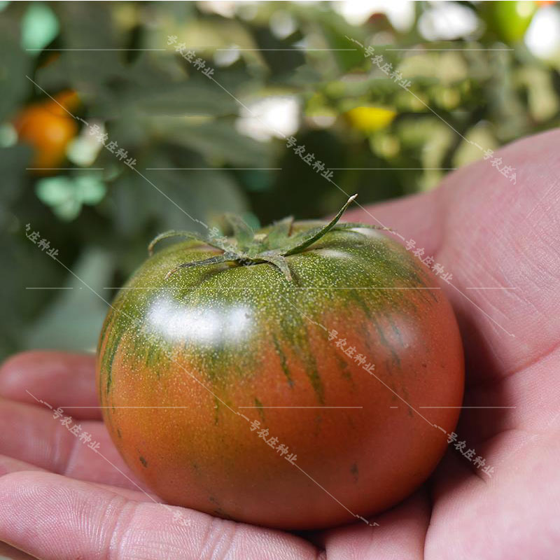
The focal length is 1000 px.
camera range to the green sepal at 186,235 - 20.2 centimetres
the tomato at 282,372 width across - 6.8 centimetres
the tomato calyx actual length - 4.8 centimetres
